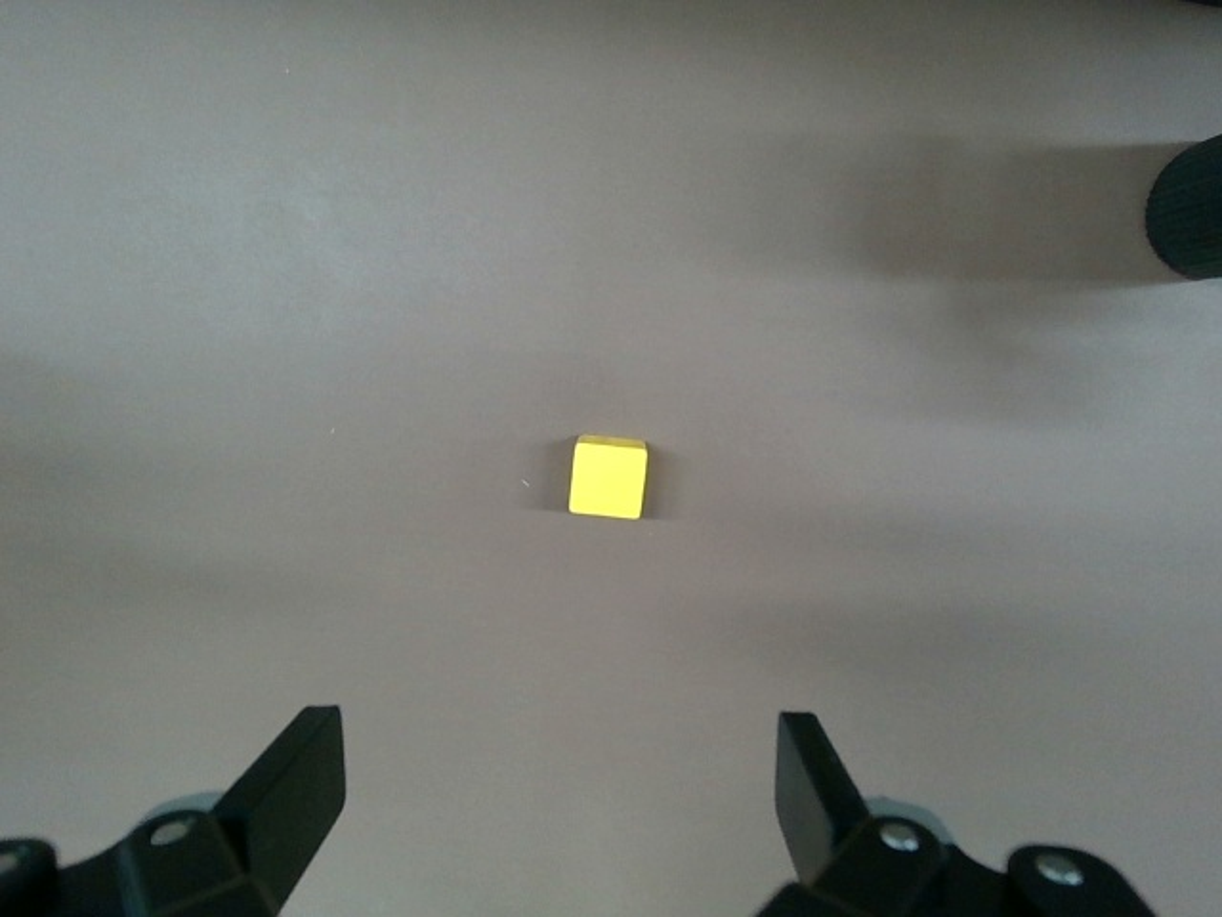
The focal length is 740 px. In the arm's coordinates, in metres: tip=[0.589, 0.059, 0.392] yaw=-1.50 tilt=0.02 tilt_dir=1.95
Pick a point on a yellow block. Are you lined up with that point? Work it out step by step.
Yellow block: pixel (611, 478)
Where the gripper would land: (606, 484)
Error right in the picture ≈ 0.003 m
Error up in the picture ≈ 0.005 m
Picture right, in the arm's axes = (cos(yaw), sin(yaw)) = (cos(-1.50), sin(-1.50)) = (0.071, -0.997)
Picture up, in the arm's axes = (-sin(yaw), cos(yaw)) = (0.997, 0.071)
Move = error right × picture right + error up × picture up = 0.003 × (0.071, -0.997) + 0.005 × (0.997, 0.071) = (0.005, -0.003) m
New position = tip + move = (0.589, 0.059) + (0.005, -0.003) = (0.594, 0.056) m
Length of the move = √(0.005² + (-0.003)²) = 0.006 m
Lined up (within 0.02 m)? 0.006 < 0.02, so yes
